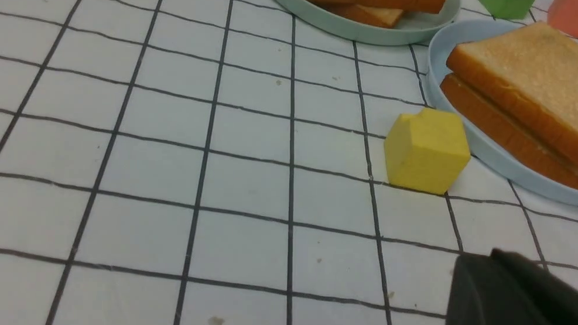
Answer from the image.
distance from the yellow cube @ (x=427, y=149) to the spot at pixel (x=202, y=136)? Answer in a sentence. The estimated distance from the spot at pixel (x=202, y=136) to the yellow cube @ (x=427, y=149) is 12 cm.
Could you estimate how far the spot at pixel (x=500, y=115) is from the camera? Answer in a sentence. From where the picture was taken, the spot at pixel (x=500, y=115) is about 35 cm away.
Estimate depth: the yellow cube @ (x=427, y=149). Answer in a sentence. The yellow cube @ (x=427, y=149) has a depth from the camera of 28 cm.
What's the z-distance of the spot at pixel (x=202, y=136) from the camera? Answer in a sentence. Looking through the camera, the spot at pixel (x=202, y=136) is about 29 cm away.
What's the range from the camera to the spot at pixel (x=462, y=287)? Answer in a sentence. The z-distance from the camera to the spot at pixel (x=462, y=287) is 11 cm.
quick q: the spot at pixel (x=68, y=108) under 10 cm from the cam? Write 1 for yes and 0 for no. 0
